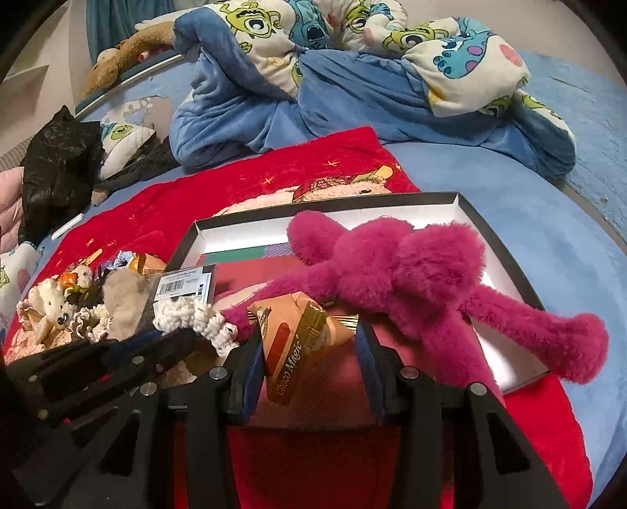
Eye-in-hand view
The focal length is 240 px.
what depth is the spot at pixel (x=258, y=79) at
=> 45.9 cm
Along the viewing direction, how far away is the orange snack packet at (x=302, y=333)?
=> 9.0 cm
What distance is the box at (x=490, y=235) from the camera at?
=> 17.6 cm
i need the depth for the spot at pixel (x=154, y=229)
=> 35.0 cm
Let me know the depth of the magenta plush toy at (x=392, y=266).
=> 11.4 cm
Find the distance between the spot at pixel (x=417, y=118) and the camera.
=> 49.4 cm
